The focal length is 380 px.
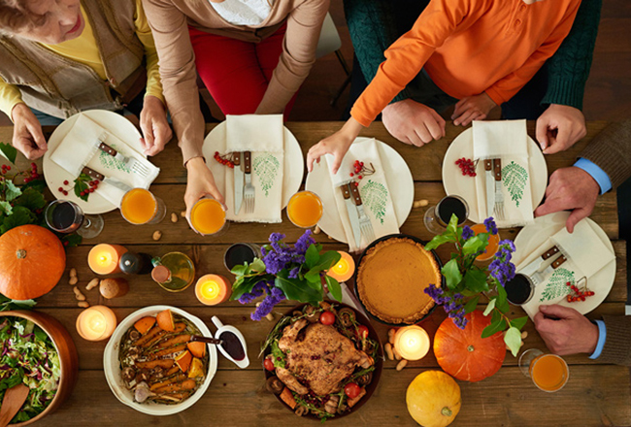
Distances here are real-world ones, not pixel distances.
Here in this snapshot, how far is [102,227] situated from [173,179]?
10.6 inches

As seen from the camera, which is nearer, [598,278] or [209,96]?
[598,278]

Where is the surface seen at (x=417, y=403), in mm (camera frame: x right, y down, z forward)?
(284, 527, 1053)

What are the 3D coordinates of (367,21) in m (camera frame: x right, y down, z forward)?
(0.19, -0.70, 1.38)

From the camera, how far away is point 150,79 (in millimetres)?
1406

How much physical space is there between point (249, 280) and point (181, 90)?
793 mm

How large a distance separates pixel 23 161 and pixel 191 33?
0.79m

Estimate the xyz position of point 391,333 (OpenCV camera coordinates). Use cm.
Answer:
(23, 36, 114)

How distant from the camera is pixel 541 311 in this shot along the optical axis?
1139 millimetres

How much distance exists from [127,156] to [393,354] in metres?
1.04

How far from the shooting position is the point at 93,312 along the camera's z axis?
3.71 feet

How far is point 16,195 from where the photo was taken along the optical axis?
1.15 meters

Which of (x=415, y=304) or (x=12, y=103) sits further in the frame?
(x=12, y=103)

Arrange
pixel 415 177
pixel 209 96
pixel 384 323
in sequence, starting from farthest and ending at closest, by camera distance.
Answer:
pixel 209 96
pixel 415 177
pixel 384 323

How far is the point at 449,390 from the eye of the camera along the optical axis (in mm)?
1045

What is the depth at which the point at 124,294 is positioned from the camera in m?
1.17

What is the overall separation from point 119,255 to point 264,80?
3.19ft

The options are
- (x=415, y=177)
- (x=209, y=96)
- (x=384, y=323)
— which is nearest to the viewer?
(x=384, y=323)

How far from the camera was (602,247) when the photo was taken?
115 centimetres

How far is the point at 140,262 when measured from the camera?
113 centimetres

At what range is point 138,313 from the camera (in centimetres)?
109

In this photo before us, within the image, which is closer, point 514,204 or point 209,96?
point 514,204

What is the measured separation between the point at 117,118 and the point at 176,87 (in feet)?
0.71
